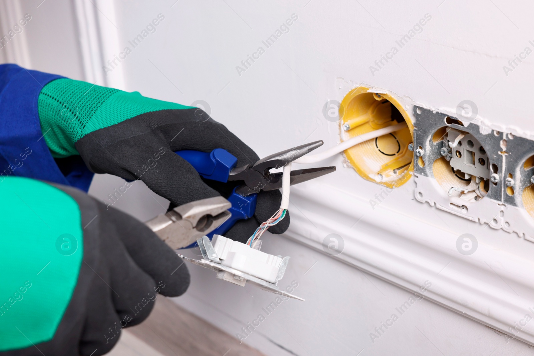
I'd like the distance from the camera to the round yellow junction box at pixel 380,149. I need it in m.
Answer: 0.442 m
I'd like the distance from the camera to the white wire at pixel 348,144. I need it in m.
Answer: 0.423 m
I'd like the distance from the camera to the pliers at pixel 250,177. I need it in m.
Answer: 0.402 m
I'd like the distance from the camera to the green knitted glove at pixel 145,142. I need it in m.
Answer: 0.406 m
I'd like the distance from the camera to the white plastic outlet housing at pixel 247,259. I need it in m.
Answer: 0.385 m
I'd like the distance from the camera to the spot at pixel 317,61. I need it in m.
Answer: 0.423 m
